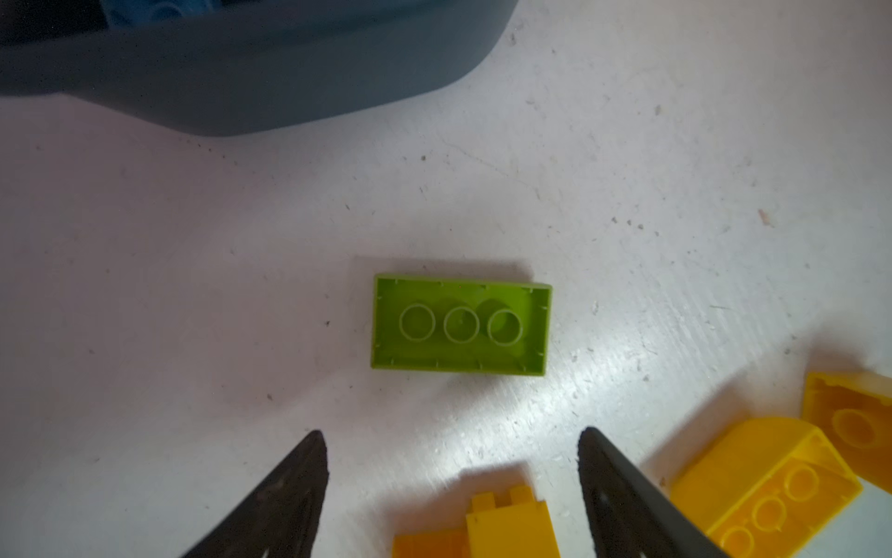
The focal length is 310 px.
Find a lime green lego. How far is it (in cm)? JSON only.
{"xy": [447, 324], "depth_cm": 11.4}
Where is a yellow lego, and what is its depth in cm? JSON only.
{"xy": [772, 481], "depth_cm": 11.7}
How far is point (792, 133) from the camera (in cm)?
12.6
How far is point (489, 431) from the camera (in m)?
0.130
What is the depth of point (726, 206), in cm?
12.7
